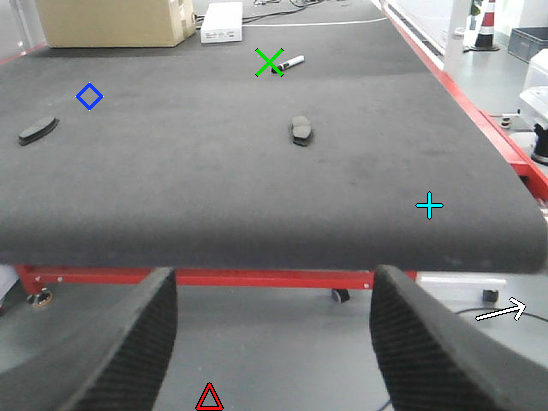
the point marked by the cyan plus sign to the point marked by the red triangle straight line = 0.93 m
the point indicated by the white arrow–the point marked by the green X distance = 1.15 m
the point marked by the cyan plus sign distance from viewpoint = 0.56 m
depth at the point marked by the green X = 1.21 m
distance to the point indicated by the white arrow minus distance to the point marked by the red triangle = 0.23 m
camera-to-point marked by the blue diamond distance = 1.02 m
